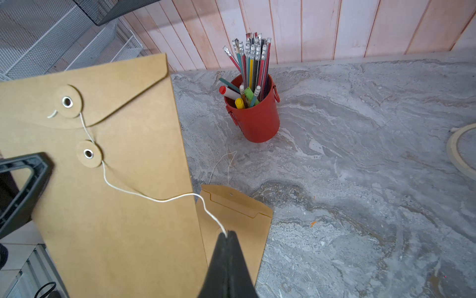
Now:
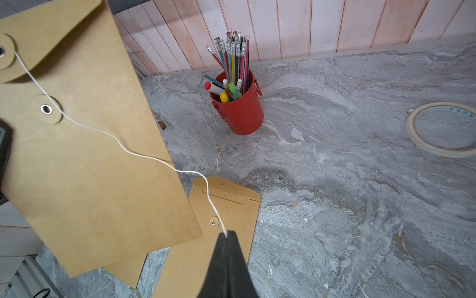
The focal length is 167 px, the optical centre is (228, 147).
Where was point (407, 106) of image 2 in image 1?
[449, 124]
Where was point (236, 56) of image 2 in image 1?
[256, 60]
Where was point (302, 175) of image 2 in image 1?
[321, 193]
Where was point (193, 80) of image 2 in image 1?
[207, 81]
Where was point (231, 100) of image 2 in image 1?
[247, 106]
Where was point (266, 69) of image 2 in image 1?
[284, 72]
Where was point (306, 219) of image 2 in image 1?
[322, 243]
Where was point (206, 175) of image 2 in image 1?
[215, 182]
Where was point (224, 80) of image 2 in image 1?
[242, 86]
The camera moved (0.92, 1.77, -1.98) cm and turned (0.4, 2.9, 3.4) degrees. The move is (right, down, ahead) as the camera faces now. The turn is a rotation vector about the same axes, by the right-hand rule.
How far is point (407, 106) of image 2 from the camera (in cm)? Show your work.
In image 1: (449, 124)
Lens distortion: small
Without the rotation = (449, 124) rotated by (-0.4, -2.9, -3.4) degrees = (425, 115)
Parallax in x = 425 - 407 = 18 px
Pixels from centre = 425 - 228 = 197 px
Depth = (focal length · move right - pixels from centre · move ahead) / parallax = (167 · 0.92 - 197 · (-1.98)) / 18 = (153.64 - (-390.06)) / 18 = 543.7 / 18 = 30.2 cm
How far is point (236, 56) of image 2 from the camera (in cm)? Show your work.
In image 1: (256, 60)
Lens distortion: small, but non-square pixels can throw off triangulation
Depth by eye ≈ 30.4 cm
